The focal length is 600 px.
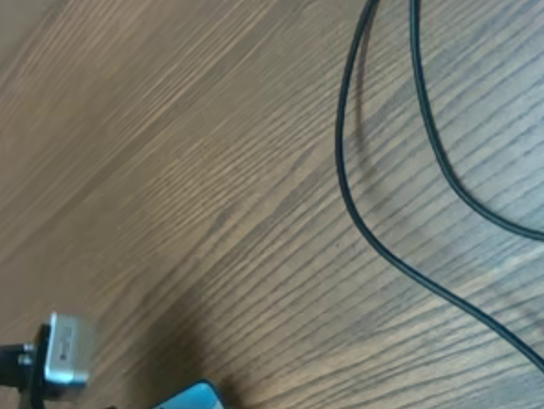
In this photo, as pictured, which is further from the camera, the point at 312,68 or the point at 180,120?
the point at 180,120

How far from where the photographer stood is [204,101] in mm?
434

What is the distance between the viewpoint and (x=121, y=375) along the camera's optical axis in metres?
0.463

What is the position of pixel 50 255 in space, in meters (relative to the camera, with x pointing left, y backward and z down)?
(0.188, -0.520, 0.044)

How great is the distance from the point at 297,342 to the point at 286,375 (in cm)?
2.3

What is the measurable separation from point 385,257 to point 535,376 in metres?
0.103

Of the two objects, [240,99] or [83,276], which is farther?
[83,276]

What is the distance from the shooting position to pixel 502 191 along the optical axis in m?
0.310

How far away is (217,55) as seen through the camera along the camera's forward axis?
0.431m

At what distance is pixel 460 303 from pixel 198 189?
0.670 ft

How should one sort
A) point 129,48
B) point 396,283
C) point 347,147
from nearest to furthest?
point 396,283, point 347,147, point 129,48

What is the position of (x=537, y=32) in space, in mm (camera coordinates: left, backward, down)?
(-140, -307, -91)

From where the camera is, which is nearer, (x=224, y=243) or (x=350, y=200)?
(x=350, y=200)

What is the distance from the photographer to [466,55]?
12.89 inches

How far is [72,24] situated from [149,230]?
0.200 metres

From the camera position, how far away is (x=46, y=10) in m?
0.542

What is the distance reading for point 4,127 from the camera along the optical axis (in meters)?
0.570

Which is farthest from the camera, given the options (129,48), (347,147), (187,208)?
(129,48)

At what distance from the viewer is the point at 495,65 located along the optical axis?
31.8 centimetres

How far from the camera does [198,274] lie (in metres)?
0.425

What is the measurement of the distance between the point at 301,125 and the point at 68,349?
19.2 cm

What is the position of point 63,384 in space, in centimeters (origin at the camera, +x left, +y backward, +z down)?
(10.9, -31.5, 9.4)

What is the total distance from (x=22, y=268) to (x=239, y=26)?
293mm
